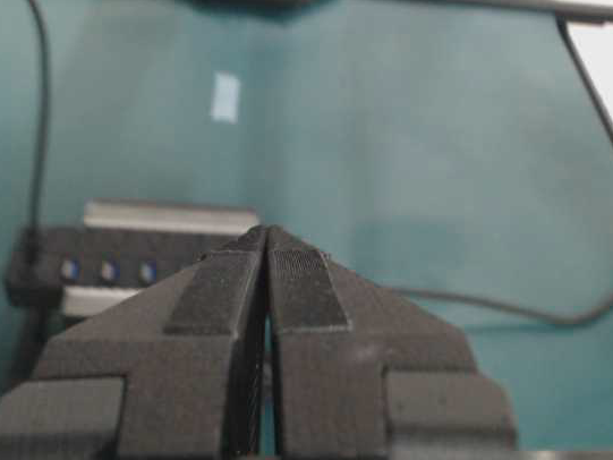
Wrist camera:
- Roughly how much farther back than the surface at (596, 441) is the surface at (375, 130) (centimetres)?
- Around 16.6 cm.
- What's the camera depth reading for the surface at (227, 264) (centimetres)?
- Around 12.2 cm.
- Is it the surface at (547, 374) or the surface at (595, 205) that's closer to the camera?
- The surface at (547, 374).
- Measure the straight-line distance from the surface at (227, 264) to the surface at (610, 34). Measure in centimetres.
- Around 71.3 cm.
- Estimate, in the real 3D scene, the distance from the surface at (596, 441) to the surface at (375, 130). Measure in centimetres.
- Around 28.1 cm.
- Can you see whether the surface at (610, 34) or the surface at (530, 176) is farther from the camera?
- The surface at (610, 34).
